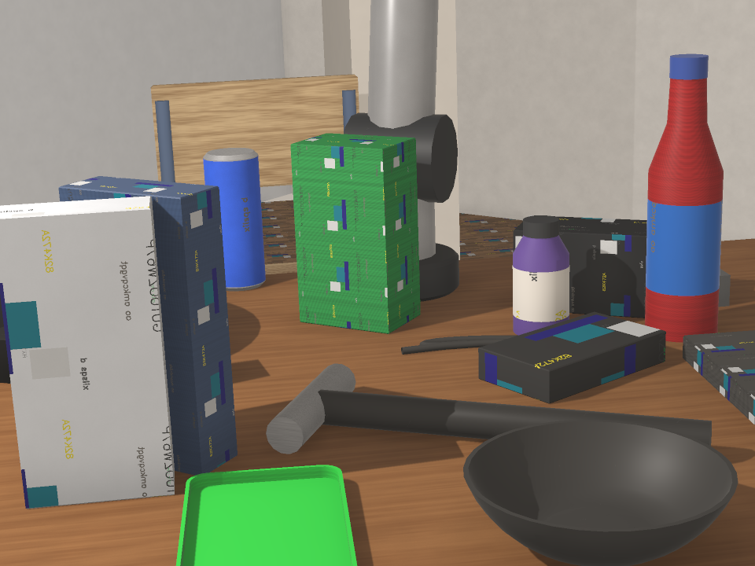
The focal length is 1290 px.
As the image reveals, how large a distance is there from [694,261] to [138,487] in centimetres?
49.3

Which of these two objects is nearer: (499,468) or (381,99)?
(499,468)

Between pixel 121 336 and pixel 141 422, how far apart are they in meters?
0.057

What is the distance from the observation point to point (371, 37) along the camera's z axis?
1.193m

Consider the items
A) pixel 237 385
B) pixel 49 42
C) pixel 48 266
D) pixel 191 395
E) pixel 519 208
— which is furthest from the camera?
pixel 519 208

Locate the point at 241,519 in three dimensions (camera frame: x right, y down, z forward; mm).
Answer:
(-81, 141, 767)

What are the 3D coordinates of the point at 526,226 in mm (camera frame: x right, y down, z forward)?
(124, -48, 1073)

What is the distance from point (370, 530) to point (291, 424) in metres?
0.129

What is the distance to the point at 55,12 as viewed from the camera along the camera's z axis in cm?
452.9

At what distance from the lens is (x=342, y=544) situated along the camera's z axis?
73.1 centimetres

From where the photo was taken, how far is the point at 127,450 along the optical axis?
79.7 centimetres

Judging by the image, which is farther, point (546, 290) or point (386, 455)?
point (546, 290)

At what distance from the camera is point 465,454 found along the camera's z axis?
855 mm

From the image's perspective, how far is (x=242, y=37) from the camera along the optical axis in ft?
17.517

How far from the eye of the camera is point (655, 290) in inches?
41.89

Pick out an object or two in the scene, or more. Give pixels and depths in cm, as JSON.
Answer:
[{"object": "box", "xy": [86, 350], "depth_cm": 77.6}]

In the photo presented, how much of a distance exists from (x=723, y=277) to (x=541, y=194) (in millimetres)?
3874

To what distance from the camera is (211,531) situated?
0.753m
